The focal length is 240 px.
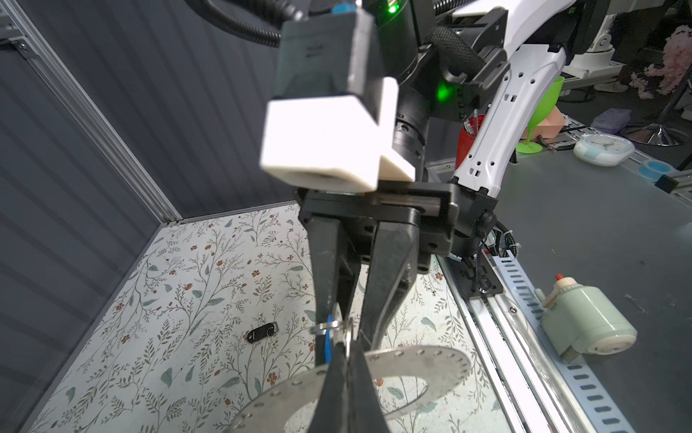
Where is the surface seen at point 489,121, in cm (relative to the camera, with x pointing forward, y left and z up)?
(36.1, -21.3, 13.2)

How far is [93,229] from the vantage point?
1.810 ft

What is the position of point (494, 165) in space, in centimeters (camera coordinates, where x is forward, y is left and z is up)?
(35.8, -21.8, 7.1)

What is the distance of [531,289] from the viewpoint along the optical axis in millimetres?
412

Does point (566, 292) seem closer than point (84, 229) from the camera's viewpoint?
Yes

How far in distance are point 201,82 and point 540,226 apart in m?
0.79

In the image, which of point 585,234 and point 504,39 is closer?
point 504,39

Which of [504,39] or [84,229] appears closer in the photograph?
[504,39]

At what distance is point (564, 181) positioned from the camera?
58.2cm

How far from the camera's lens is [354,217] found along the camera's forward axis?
140 mm

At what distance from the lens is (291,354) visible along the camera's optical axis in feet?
1.31

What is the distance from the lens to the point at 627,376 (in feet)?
1.03

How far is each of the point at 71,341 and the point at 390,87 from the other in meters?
0.74

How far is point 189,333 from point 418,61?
0.54 meters

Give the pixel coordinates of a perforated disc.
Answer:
(419, 360)

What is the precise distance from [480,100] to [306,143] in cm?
17.6

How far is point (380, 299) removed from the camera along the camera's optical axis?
12.6 cm

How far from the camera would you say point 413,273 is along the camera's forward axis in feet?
0.48
